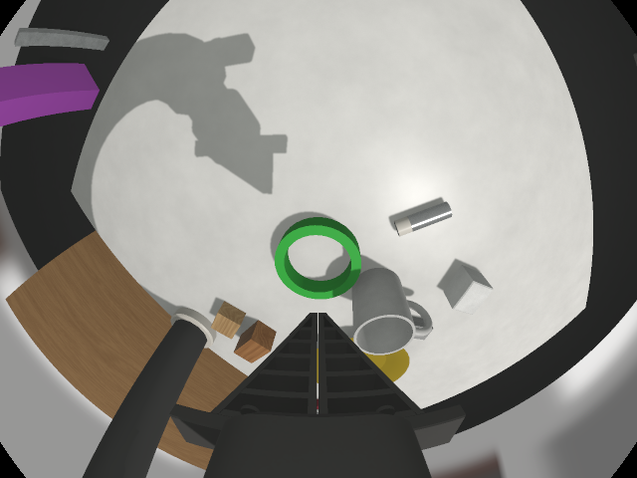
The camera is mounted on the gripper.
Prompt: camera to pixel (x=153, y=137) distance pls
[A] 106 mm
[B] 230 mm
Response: B

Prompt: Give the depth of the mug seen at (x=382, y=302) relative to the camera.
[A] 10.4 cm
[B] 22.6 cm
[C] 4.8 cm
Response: B

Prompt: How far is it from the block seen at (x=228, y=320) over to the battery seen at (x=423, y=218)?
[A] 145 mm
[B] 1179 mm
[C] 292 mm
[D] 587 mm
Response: C

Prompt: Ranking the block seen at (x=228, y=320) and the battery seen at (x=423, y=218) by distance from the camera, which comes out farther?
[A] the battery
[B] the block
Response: B

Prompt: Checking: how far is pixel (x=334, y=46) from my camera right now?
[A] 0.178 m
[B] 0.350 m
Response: A

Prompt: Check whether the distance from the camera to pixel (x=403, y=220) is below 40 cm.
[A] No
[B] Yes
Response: B

